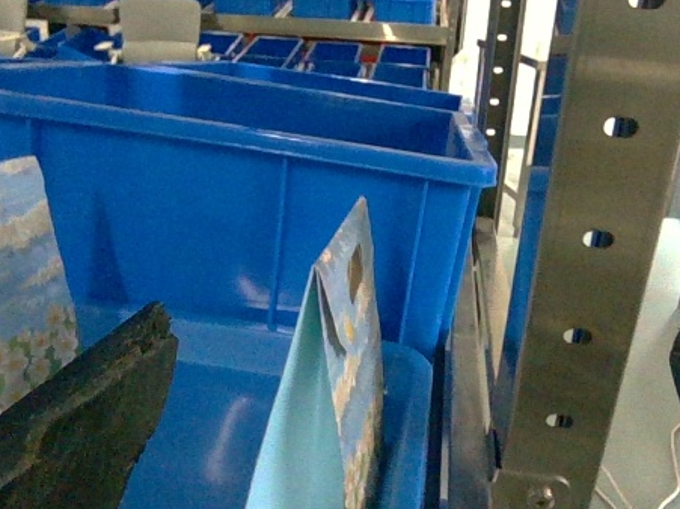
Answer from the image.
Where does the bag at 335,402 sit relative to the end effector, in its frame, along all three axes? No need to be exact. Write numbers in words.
two centimetres left, twelve centimetres down, nine centimetres forward
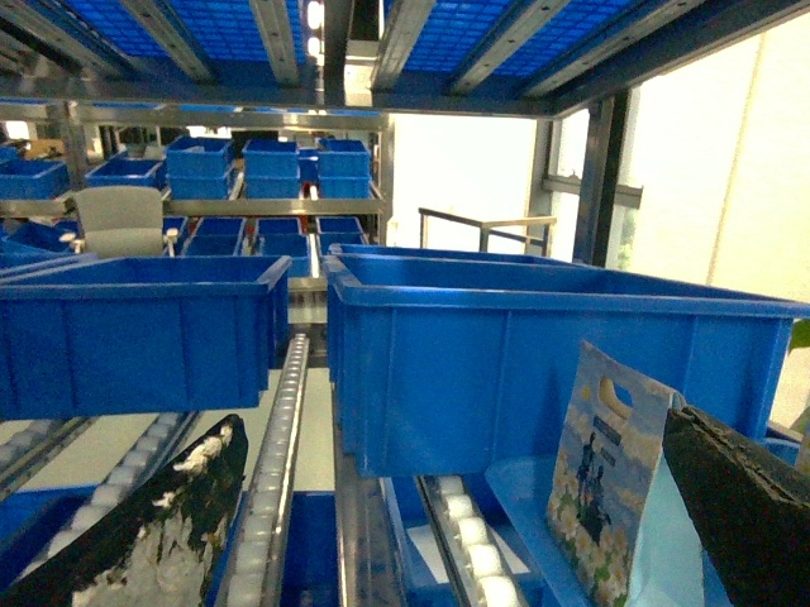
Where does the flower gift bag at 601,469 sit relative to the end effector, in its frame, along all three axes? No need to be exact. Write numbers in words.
eleven centimetres right, nineteen centimetres down, sixteen centimetres forward
